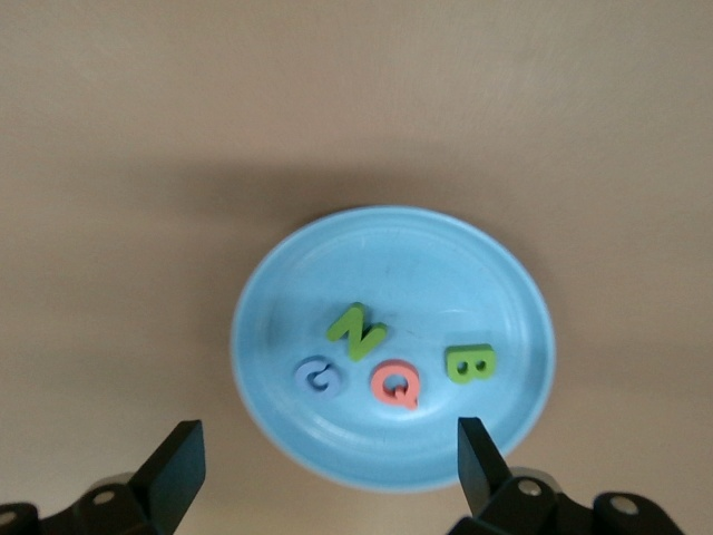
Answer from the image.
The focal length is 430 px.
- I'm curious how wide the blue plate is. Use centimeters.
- About 19.7 cm.
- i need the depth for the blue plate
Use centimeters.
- About 26.4 cm.
